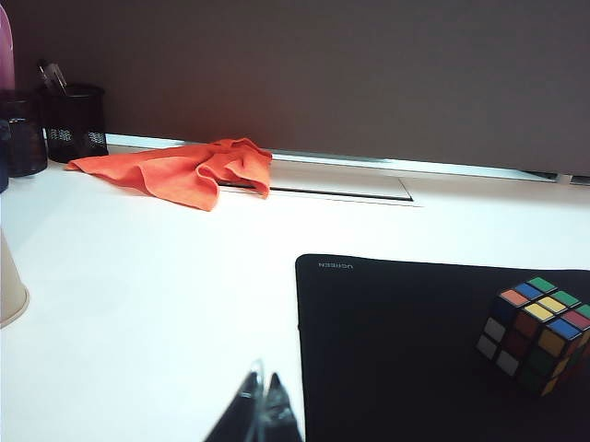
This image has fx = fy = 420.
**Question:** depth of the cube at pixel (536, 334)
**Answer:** 29.5cm

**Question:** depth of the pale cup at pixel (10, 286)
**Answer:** 31.2cm

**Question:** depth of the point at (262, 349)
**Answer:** 32.1cm

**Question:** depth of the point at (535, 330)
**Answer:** 29.6cm

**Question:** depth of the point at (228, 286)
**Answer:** 38.6cm

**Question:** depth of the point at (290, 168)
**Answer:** 69.0cm

